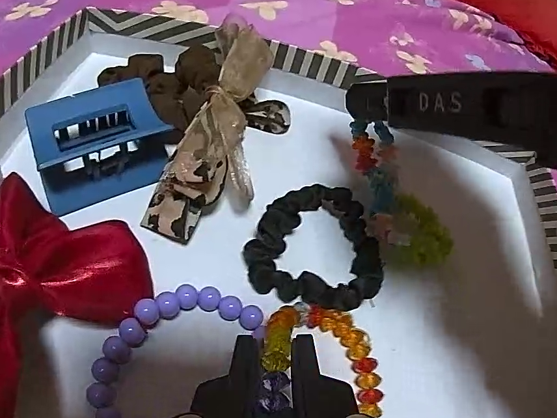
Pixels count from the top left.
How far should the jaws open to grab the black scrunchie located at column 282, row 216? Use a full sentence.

Measured across, the black scrunchie located at column 282, row 216 comes to 58 mm.

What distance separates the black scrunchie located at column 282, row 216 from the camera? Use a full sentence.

The black scrunchie located at column 282, row 216 sits 181 mm from the camera.

